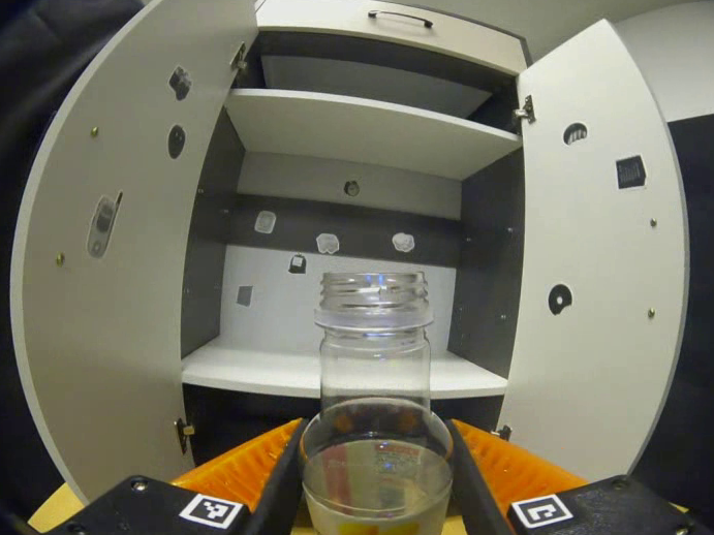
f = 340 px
1. Is pixel (644,337) nearer to the camera than pixel (171,345), or the other way round?
pixel (644,337)
2. For this image, determine the depth of pixel (320,520).
0.091 m
3. Checking: how far is pixel (491,74) from my camera right now?
0.462 m
